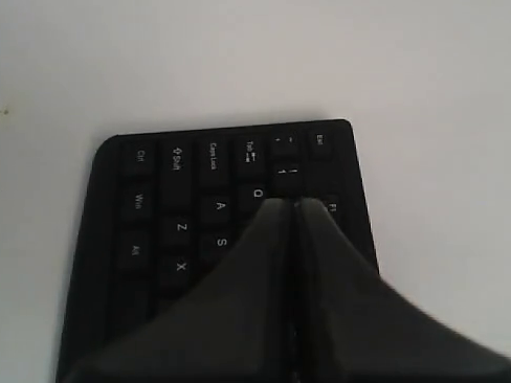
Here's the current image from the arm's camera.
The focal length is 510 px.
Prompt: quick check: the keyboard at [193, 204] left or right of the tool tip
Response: I'm going with left.

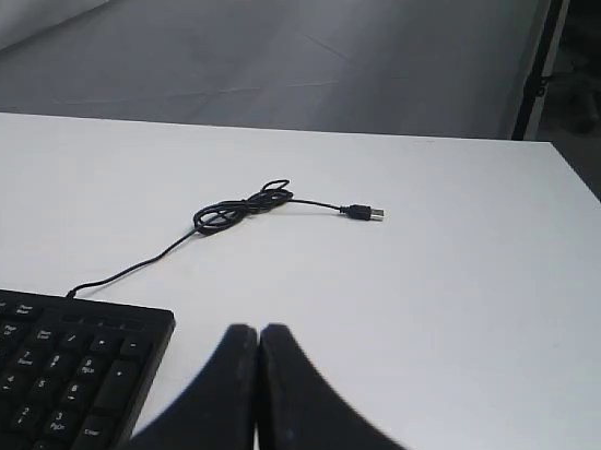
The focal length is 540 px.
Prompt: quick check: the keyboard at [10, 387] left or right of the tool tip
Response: I'm going with left.

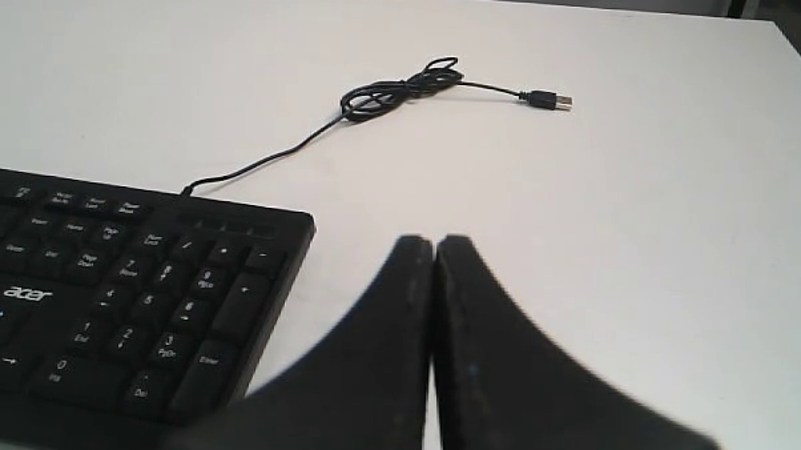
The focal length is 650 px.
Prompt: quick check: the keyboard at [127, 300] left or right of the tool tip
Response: I'm going with left.

